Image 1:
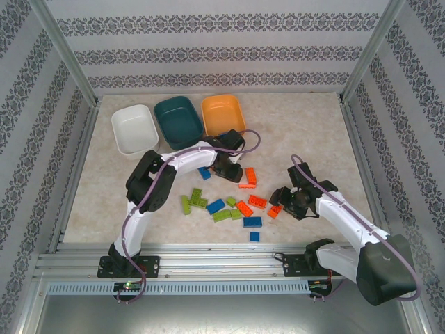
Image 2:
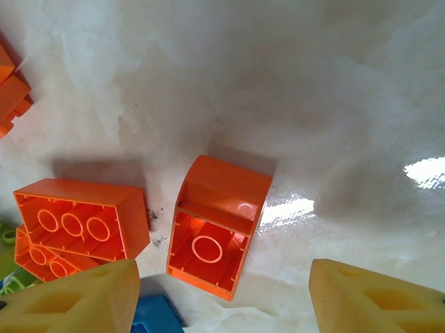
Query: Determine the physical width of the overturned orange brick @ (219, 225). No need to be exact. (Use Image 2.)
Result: 31 millimetres
